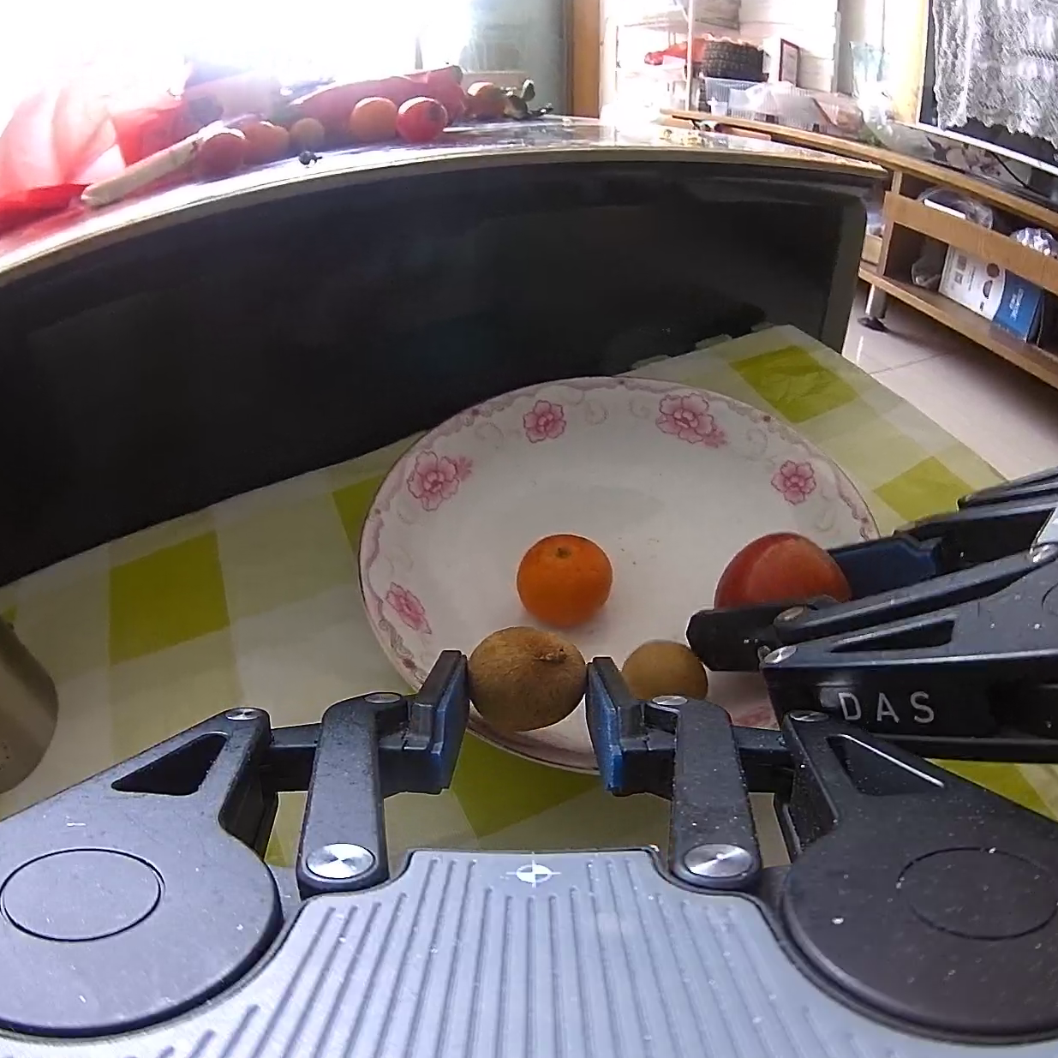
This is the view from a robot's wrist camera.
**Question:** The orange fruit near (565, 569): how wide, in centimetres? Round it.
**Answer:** 3 cm

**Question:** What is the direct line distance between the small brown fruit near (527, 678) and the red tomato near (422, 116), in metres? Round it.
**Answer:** 0.32 m

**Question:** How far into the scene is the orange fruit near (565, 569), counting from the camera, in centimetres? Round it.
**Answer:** 21 cm

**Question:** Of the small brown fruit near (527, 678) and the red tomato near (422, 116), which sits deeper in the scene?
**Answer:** the red tomato

